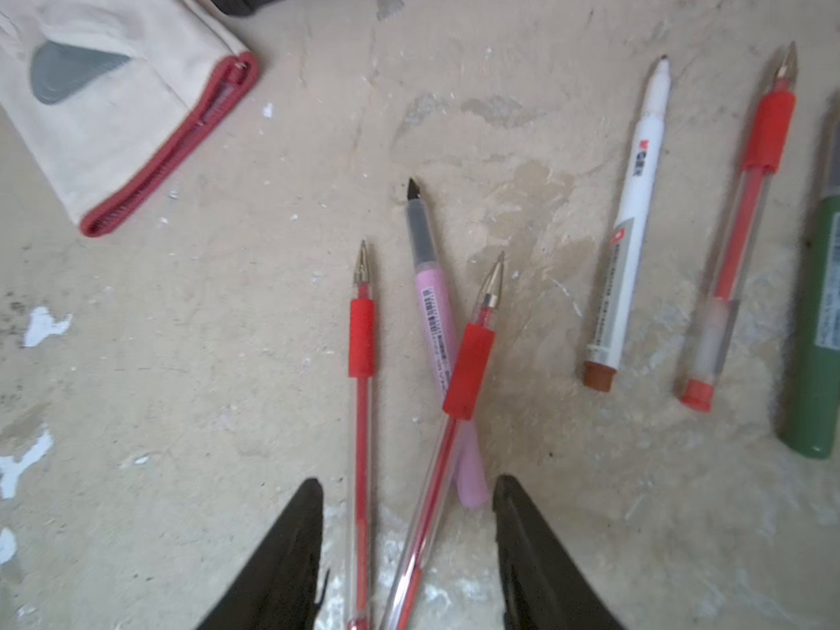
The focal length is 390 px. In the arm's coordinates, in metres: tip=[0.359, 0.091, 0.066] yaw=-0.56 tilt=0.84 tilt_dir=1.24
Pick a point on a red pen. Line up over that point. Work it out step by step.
Red pen: at (777, 103)
Where the gripper would land: (438, 482)
Error right in the image ≈ 0.129 m
Error up in the image ≈ 0.122 m
Image right, in the arm's axes = (cos(yaw), sin(yaw)) = (cos(-0.56), sin(-0.56)) = (0.847, -0.531)
Image up, in the arm's axes = (-sin(yaw), cos(yaw)) = (0.531, 0.847)
Move = error right × image right + error up × image up = 0.129 × (0.847, -0.531) + 0.122 × (0.531, 0.847) = (0.174, 0.035) m
Goal = tip + move = (0.359, 0.091) + (0.174, 0.035) = (0.533, 0.126) m
Distance to move = √(0.174² + 0.035²) = 0.177 m
Lined up already (within 0.02 m)? 0.177 ≥ 0.02, so no
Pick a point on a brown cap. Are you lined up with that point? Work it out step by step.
Brown cap: at (598, 373)
Where the gripper would land: (438, 482)
Error right in the image ≈ 0.056 m
Error up in the image ≈ 0.034 m
Image right, in the arm's axes = (cos(yaw), sin(yaw)) = (cos(-0.56), sin(-0.56)) = (0.847, -0.531)
Image up, in the arm's axes = (-sin(yaw), cos(yaw)) = (0.531, 0.847)
Move = error right × image right + error up × image up = 0.056 × (0.847, -0.531) + 0.034 × (0.531, 0.847) = (0.065, -0.001) m
Goal = tip + move = (0.359, 0.091) + (0.065, -0.001) = (0.424, 0.090) m
Distance to move = √(0.065² + (-0.001)²) = 0.065 m
Lined up (within 0.02 m)? 0.065 ≥ 0.02, so no
